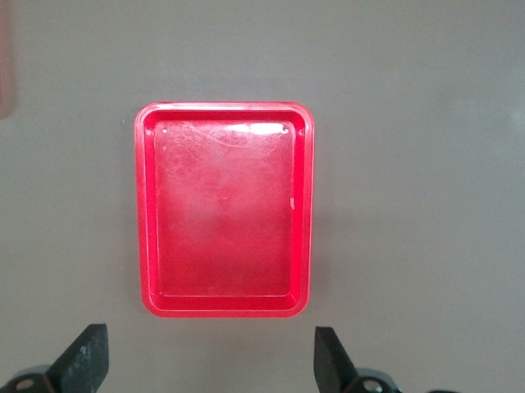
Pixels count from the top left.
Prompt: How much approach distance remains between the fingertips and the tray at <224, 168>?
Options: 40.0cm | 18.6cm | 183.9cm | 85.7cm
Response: 40.0cm

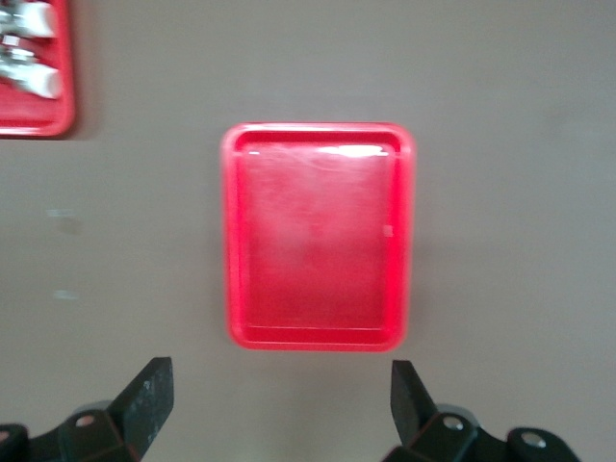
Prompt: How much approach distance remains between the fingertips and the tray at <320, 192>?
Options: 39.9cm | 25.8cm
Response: 39.9cm

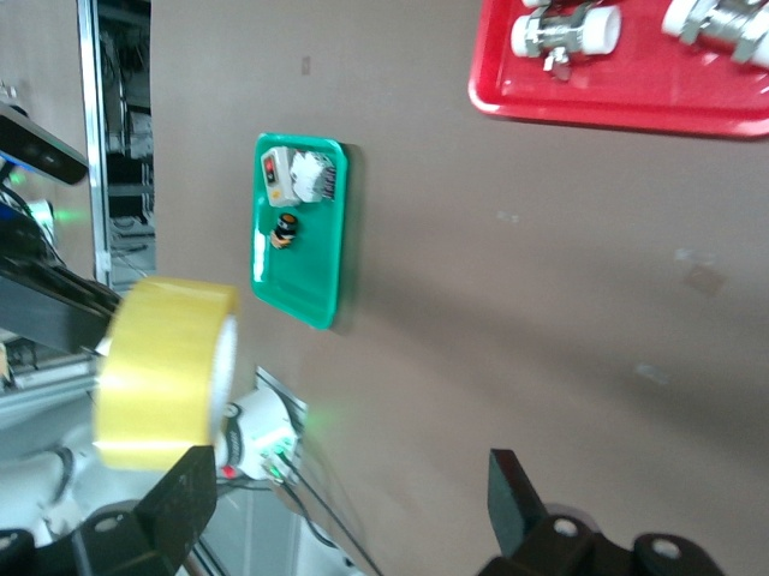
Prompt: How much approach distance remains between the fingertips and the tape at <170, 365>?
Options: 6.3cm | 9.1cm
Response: 6.3cm

